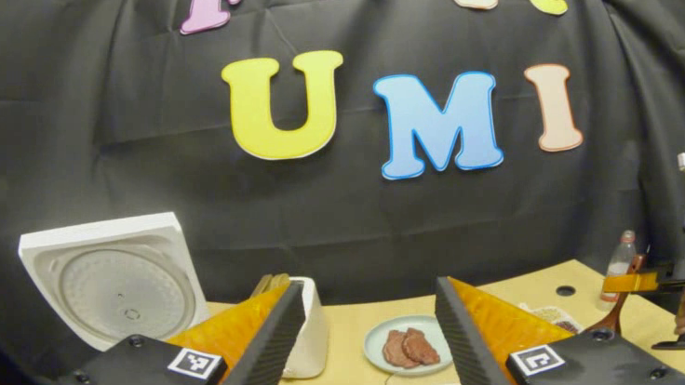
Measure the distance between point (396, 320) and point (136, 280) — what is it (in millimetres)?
581

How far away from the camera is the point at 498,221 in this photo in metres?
0.831

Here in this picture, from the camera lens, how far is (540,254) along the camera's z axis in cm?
83.9

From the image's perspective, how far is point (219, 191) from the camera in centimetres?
85.1

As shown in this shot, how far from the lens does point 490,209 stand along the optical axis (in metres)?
0.827

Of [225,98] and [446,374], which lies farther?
[225,98]

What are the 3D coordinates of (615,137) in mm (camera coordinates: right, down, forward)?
(951, -180, 692)

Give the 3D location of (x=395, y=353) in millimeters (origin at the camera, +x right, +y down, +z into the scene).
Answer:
(104, 405, 554)

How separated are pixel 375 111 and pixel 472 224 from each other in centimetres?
48.4

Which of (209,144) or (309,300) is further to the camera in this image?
(209,144)

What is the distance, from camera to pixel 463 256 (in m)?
0.863

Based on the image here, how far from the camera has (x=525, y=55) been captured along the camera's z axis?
0.718 metres

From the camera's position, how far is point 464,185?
2.688 feet

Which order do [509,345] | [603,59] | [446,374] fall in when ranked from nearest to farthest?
[509,345] < [446,374] < [603,59]

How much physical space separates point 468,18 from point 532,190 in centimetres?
65.8

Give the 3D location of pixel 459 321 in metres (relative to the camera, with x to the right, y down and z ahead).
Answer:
(0.046, 0.062, 0.106)

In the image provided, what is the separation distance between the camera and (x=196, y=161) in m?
0.834

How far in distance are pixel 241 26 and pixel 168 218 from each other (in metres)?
0.763

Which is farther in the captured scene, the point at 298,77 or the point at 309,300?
the point at 298,77

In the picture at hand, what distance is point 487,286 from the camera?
771 mm

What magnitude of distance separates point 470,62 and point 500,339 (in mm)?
889

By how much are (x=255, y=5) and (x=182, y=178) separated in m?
0.678

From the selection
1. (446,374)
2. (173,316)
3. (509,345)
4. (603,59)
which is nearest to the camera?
(509,345)
